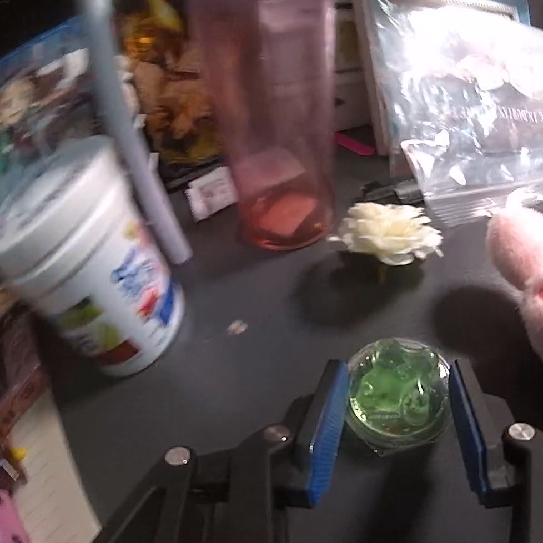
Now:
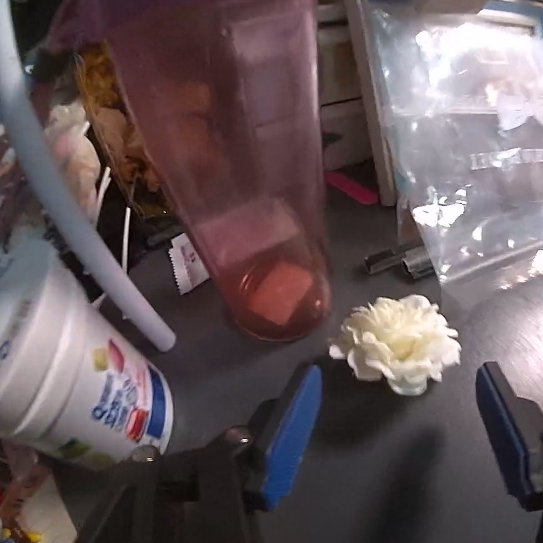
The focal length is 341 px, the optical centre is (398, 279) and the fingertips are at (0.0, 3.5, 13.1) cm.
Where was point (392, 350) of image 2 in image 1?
[382, 231]
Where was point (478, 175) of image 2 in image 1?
[459, 123]
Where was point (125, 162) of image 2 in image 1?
[157, 110]
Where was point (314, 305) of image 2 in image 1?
[317, 225]
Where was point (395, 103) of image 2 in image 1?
[389, 66]
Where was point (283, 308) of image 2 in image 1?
[289, 225]
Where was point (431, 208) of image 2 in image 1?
[418, 142]
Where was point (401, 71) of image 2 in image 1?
[394, 41]
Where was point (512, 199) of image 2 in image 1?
[489, 146]
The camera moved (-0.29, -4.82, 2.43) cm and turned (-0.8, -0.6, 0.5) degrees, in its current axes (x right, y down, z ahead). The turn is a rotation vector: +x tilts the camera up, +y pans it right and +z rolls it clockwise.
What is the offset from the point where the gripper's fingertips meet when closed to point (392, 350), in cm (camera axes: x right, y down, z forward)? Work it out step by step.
In image 1: (382, 231)
Lens distortion: small
Without the rotation = (382, 231) rotated by (0.8, 0.6, -0.5) degrees = (385, 226)
Parallax in y = 226 - 350 = -124 px
Pixels from centre = 226 - 279 = -53 px
Depth = (focal length * move down - pixels from centre * move ahead) / parallax = (341 * (-4.82) - (-53) * 2.43) / (-124) = (-1643.62 - (-128.79)) / (-124) = -1514.83 / (-124) = 12.2 cm
Right of the camera = (x - centre x) * depth / focal length = (392 - 398) * 12.2 / 341 = -0.2 cm
Down from the camera = (y - centre y) * depth / focal length = (350 - 279) * 12.2 / 341 = 2.5 cm
From the fingertips = (right, down, depth) - fingertips = (-0.2, 2.5, 12.2) - (0.0, 3.5, 13.1) = (-0.2, -1.0, -0.9) cm
Would the fingertips close on that exact spot? maybe
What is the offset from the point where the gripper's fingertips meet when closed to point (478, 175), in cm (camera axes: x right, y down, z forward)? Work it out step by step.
In image 1: (459, 123)
Lens distortion: too large to triangulate
Depth by eye ~ 18.0 cm
Right of the camera ~ 4.5 cm
Down from the camera ~ -5.8 cm
From the fingertips = (right, down, depth) - fingertips = (4.5, -5.8, 18.0) - (0.0, 3.5, 13.1) = (4.5, -9.3, 4.9) cm
Would the fingertips close on that exact spot? no
